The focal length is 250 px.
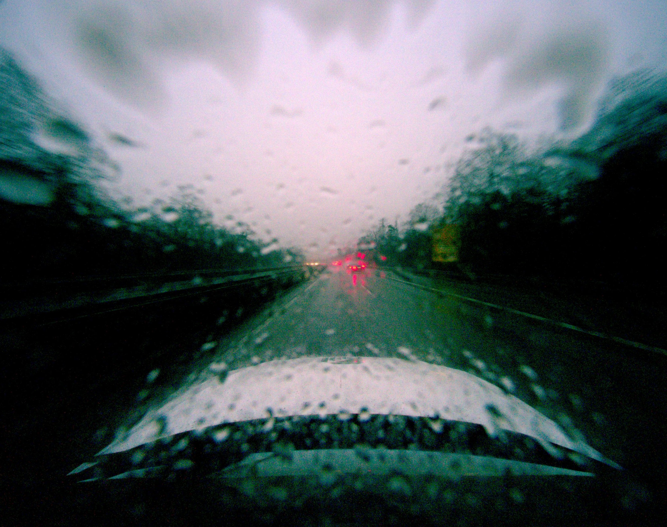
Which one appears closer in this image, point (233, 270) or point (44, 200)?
point (233, 270)

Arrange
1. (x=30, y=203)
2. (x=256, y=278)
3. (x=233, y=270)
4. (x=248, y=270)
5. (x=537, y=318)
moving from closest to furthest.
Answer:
(x=537, y=318) < (x=233, y=270) < (x=248, y=270) < (x=256, y=278) < (x=30, y=203)

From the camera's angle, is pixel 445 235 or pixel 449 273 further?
pixel 445 235

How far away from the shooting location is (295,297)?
11.0 metres

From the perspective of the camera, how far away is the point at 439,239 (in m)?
26.5

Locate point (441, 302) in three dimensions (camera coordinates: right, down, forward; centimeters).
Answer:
(1088, 419, 2631)

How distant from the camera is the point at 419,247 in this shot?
88.8 ft

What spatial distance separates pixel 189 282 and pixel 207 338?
7.93ft

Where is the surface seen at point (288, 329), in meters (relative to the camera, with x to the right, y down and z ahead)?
(-1.18, 1.58, 5.93)

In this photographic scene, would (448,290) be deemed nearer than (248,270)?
No

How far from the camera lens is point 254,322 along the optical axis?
642 cm

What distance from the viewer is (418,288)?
2696 cm

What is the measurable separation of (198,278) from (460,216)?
84.1 ft

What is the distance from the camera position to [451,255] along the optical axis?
2643 cm

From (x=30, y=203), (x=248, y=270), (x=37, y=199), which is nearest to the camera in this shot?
(x=248, y=270)

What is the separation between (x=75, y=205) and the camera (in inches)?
952

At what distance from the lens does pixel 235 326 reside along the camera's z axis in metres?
6.10

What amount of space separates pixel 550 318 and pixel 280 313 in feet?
24.5

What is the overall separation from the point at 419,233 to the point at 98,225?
1529 inches

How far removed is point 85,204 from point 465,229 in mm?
37947

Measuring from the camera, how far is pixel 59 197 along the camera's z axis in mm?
29764

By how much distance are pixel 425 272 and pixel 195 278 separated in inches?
940

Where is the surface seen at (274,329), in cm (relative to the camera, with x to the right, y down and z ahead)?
(-147, 153, 574)
